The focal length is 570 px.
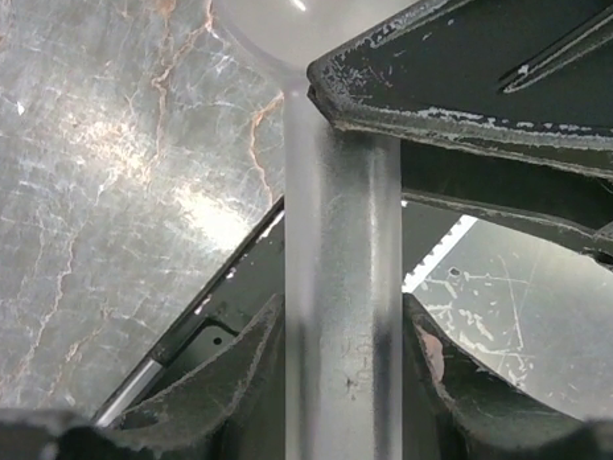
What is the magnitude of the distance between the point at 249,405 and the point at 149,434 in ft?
0.056

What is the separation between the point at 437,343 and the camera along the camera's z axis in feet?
0.336

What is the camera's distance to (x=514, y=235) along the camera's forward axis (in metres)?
0.462

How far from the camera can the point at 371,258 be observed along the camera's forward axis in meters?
0.115

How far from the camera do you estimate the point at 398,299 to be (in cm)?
11.8

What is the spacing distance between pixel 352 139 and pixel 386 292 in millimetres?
32

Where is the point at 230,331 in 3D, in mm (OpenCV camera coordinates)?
(-56, 75, 431)

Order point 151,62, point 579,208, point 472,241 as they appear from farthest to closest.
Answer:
point 472,241, point 151,62, point 579,208

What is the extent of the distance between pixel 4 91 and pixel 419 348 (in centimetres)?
33.5

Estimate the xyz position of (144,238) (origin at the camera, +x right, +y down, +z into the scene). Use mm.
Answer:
(-109, 6, 398)

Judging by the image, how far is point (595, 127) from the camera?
0.101 metres

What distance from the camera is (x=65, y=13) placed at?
1.125 ft

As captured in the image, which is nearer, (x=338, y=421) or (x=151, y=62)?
(x=338, y=421)

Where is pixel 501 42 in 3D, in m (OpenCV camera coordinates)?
(0.039, -0.037, 0.111)

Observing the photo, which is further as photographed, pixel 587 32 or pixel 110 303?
pixel 110 303

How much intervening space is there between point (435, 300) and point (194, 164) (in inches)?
8.70

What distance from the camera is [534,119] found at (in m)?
0.106

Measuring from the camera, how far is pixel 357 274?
114 millimetres

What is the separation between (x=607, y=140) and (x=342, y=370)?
0.067 meters

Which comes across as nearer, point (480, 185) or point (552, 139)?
point (552, 139)

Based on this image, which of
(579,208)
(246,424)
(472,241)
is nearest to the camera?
(246,424)

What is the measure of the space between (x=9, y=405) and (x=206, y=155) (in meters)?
0.226

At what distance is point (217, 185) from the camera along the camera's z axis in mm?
397
